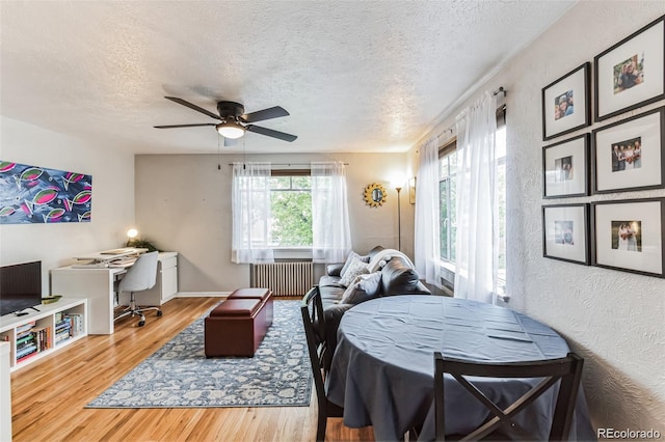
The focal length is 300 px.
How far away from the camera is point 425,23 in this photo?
1.71 metres

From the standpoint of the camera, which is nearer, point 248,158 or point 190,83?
point 190,83

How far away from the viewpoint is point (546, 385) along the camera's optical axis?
1.00 metres

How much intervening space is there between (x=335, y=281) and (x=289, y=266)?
130 centimetres

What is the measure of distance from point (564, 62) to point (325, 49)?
53.7 inches

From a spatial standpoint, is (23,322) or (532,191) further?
(23,322)

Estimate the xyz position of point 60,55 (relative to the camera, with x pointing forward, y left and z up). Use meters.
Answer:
(2.03, 1.81, 1.10)

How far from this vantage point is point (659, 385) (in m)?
1.20

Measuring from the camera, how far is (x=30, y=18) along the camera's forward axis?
1.65 m

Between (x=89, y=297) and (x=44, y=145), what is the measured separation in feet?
6.16

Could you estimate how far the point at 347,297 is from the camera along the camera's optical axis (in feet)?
9.31

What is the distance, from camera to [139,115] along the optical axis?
3.22 m

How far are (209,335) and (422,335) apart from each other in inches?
87.1

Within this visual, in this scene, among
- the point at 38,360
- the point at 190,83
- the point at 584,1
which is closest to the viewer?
the point at 584,1

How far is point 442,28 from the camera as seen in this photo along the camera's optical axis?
176cm

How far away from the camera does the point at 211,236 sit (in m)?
5.29

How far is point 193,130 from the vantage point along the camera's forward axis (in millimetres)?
3822

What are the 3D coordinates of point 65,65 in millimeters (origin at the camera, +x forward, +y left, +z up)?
(2172, 1899, 1107)

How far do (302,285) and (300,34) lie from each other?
4092 mm

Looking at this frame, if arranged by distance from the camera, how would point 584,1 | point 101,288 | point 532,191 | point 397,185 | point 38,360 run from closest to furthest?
point 584,1 → point 532,191 → point 38,360 → point 101,288 → point 397,185

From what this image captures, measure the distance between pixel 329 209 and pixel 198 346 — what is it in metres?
2.77

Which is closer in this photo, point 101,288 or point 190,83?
point 190,83

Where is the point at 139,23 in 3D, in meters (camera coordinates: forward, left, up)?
(1.69, 1.07, 1.10)
